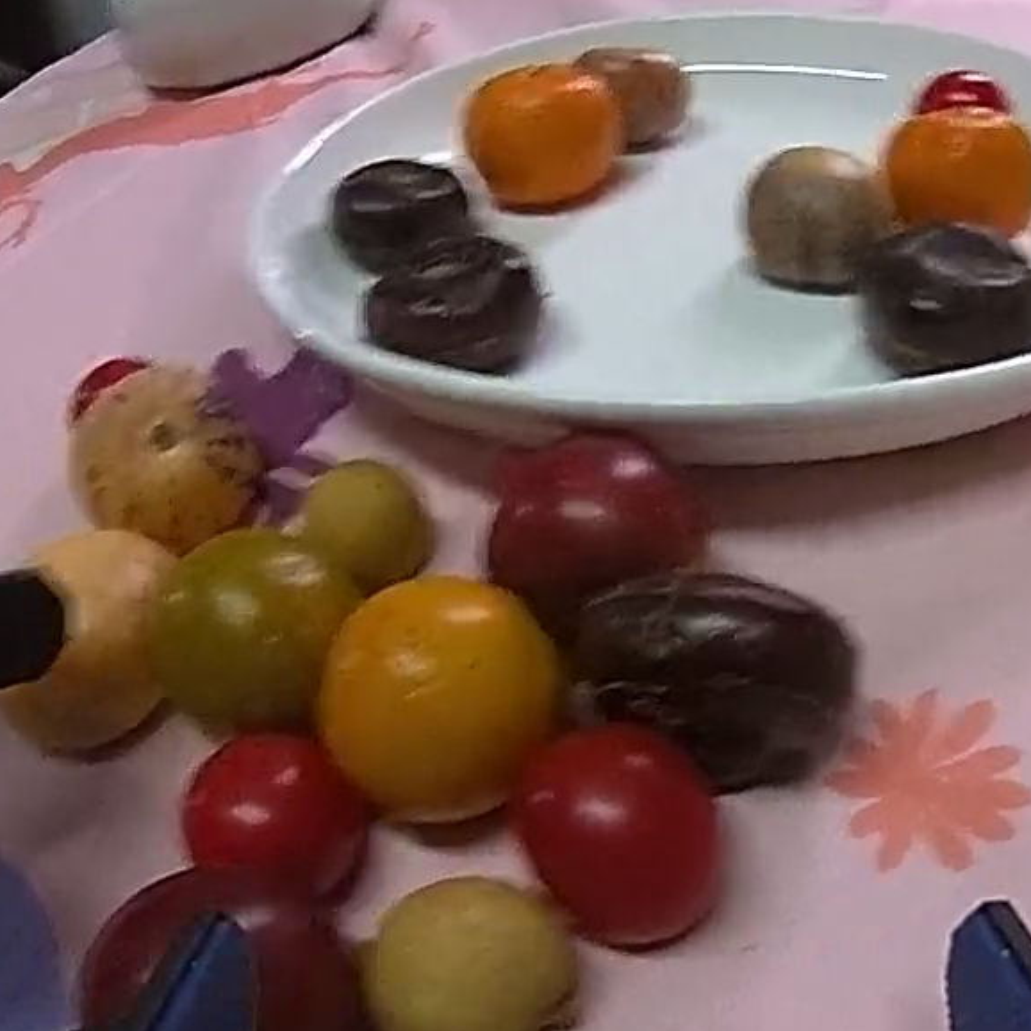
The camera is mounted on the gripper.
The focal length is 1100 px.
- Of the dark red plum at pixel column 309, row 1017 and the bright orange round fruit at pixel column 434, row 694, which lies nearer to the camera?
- The dark red plum.
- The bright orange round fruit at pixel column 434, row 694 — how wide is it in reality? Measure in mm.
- About 36 mm.
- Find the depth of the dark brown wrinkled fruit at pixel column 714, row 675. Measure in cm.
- About 15.3 cm.
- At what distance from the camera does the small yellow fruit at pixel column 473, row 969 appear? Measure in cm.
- About 13.9 cm.
